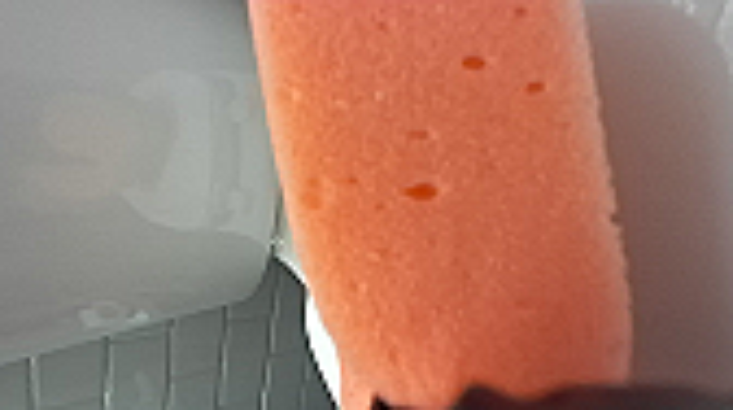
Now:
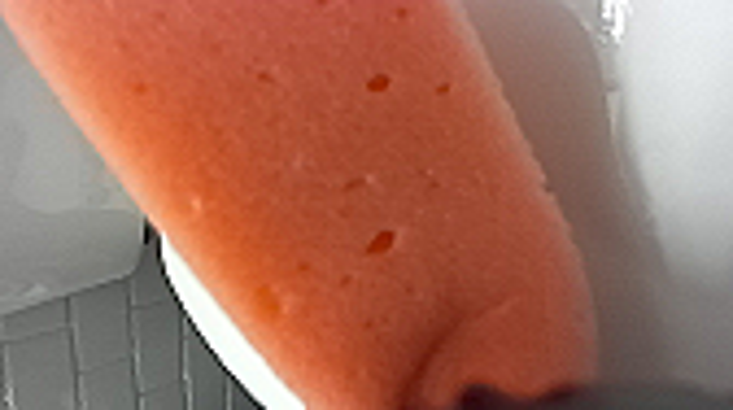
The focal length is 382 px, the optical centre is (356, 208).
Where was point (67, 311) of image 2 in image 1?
[171, 317]
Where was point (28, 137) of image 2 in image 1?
[181, 159]
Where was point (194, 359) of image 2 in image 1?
[274, 382]
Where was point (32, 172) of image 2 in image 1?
[179, 195]
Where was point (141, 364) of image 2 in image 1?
[227, 377]
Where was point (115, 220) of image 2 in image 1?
[243, 250]
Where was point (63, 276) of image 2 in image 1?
[184, 300]
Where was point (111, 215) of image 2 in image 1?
[240, 245]
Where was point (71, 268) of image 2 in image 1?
[194, 293]
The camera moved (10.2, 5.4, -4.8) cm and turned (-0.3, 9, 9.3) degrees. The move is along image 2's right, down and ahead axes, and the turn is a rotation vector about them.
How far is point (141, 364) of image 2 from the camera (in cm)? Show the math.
Match in image 1: (227, 377)
Lens distortion: small
With the camera's turn undone = (227, 377) rotated by (0.3, -9, -9.3) degrees = (188, 410)
Disparity in x = 188 - 141 = 47 px
Pixels from centre = 188 - 356 = -168 px
Depth = (focal length * move right - pixels from centre * move ahead) / disparity = (382 * 10.2 - (-168) * (-4.8)) / 47 = (3896.4 - 806.4) / 47 = 3090 / 47 = 65.7 cm
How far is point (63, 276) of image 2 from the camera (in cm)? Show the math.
Match in image 1: (184, 300)
Lens distortion: small
With the camera's turn undone = (184, 300) rotated by (0.3, -9, -9.3) degrees = (126, 340)
Disparity in y = 340 - 276 = 64 px
Pixels from centre = 340 - 208 = 132 px
Depth = (focal length * move down - pixels from centre * move ahead) / disparity = (382 * 5.4 - 132 * (-4.8)) / 64 = (2062.8 - (-633.6)) / 64 = 2696.4 / 64 = 42.1 cm
